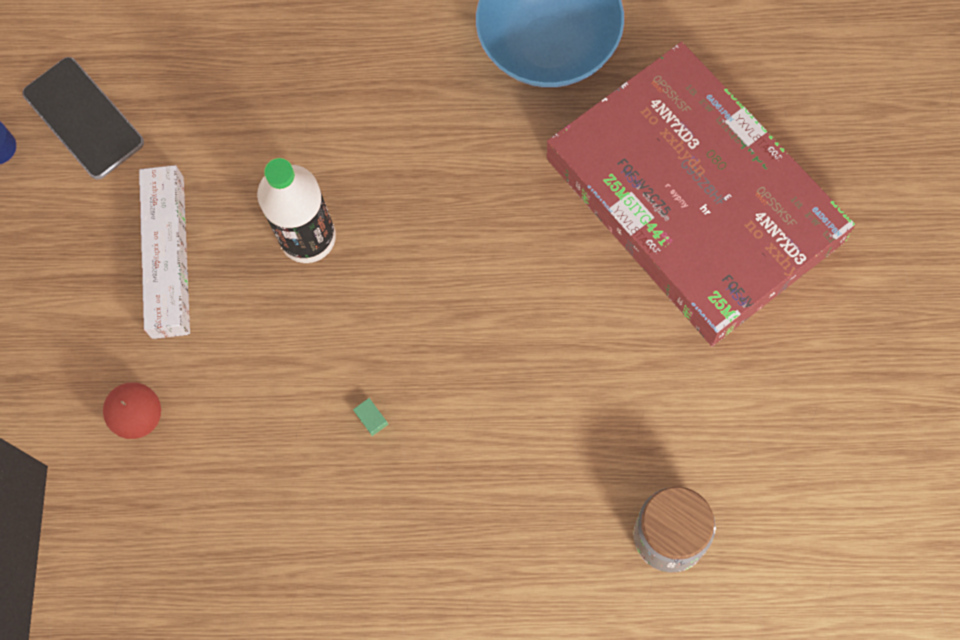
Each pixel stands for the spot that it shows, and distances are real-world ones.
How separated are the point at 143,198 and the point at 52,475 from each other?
333mm

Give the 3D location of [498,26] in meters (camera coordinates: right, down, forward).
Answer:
(0.022, -0.357, 1.669)

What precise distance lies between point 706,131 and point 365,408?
19.77 inches

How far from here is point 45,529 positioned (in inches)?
60.00

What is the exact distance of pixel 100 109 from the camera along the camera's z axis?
1.67 meters

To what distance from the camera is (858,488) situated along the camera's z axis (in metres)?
1.50

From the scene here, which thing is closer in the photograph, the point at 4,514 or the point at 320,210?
the point at 4,514

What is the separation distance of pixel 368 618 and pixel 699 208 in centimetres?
58.3

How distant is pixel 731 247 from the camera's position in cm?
153.4

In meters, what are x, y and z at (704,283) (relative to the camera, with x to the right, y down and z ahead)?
(0.249, -0.040, 1.522)

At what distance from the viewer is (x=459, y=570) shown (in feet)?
4.89

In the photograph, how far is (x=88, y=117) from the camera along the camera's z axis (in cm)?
166.8

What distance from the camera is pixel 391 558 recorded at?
1.50 meters

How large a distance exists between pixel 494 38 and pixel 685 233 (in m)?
0.34

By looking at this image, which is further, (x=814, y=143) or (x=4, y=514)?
(x=814, y=143)

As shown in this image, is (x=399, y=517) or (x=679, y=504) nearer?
(x=679, y=504)

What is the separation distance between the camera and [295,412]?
1553mm

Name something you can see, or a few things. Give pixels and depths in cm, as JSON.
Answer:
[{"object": "phone", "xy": [83, 118], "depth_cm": 166.8}, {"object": "jar", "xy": [674, 529], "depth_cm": 140.0}]
